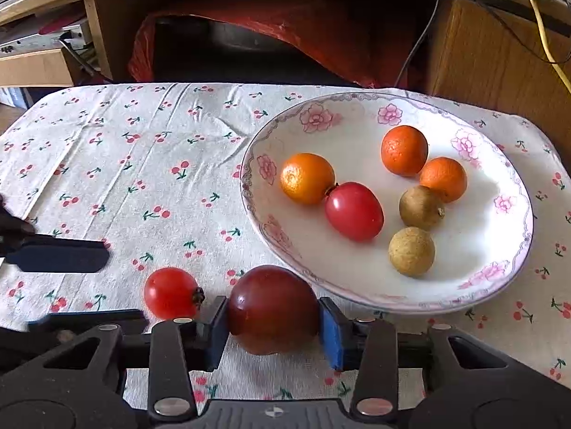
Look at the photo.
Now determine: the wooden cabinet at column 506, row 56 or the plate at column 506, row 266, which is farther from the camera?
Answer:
the wooden cabinet
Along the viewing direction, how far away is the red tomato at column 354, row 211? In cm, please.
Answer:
17.9 centimetres
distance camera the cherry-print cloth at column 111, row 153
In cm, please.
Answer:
25.6 centimetres
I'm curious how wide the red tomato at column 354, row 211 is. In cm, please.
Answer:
3.5 centimetres
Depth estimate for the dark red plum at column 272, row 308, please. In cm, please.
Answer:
12.2 centimetres
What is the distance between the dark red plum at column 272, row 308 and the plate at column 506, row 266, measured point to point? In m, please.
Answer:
0.121 metres
